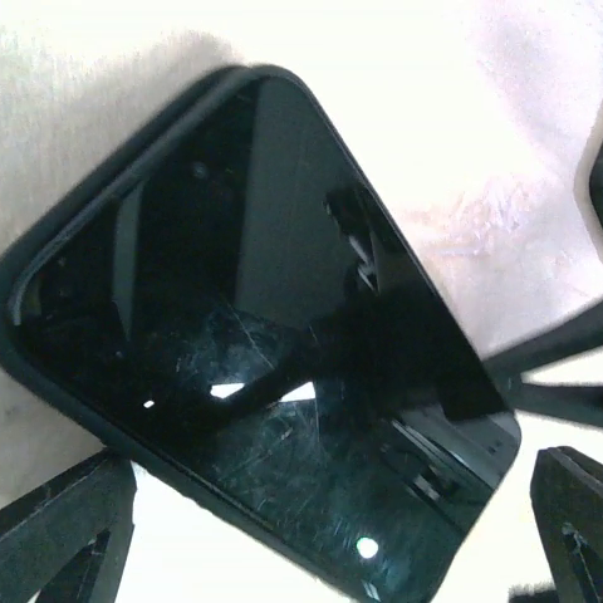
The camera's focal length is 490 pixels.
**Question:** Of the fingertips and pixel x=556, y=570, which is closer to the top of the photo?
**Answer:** the fingertips

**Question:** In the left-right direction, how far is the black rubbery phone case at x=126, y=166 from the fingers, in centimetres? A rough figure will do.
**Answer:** left 4

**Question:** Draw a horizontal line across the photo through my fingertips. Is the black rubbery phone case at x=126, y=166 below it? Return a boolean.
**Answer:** false

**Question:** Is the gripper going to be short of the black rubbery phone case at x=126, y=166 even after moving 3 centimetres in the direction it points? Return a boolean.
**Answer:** false

